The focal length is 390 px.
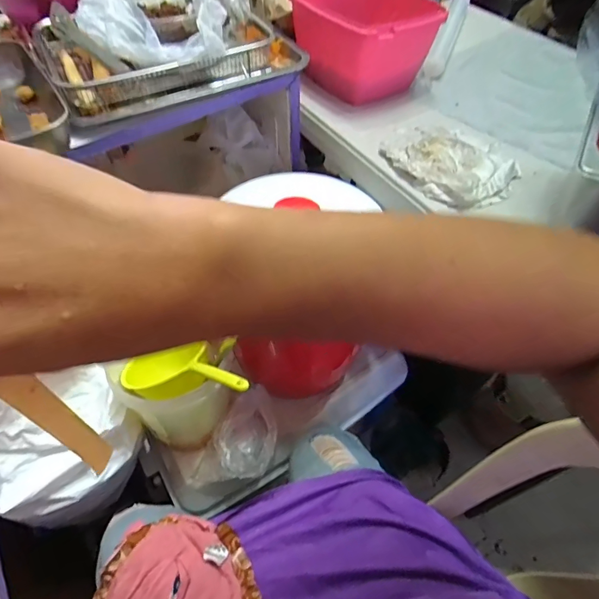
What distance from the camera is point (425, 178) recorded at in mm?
525

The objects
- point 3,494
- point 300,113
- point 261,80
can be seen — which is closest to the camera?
point 3,494

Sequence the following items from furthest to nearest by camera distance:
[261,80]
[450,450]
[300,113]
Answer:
[450,450]
[300,113]
[261,80]

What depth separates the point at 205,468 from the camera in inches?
24.11

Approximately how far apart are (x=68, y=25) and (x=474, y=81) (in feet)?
2.118

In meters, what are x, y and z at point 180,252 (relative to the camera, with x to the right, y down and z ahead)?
(-0.038, -0.015, 0.124)

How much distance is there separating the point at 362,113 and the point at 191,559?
66.9 centimetres

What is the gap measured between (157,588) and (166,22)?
2.231 feet

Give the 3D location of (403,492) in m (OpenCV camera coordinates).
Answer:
(0.134, 0.249, 0.510)

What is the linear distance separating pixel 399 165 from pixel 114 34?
0.402m

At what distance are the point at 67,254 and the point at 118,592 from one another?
1.510 feet

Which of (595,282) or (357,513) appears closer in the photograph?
(595,282)

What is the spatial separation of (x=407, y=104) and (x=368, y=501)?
0.619 meters

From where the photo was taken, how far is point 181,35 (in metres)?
0.528

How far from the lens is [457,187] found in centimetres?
50.1

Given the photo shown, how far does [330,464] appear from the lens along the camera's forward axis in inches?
21.53

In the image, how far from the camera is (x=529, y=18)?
4.598 ft

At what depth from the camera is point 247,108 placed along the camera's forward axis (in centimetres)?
70.0

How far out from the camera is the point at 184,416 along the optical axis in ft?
1.828

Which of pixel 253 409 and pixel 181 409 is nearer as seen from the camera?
pixel 181 409

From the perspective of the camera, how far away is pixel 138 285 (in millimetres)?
122

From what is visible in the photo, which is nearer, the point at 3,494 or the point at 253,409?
the point at 3,494

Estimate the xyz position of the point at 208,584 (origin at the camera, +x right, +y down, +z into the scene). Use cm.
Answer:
(-9.7, 30.7, 42.5)
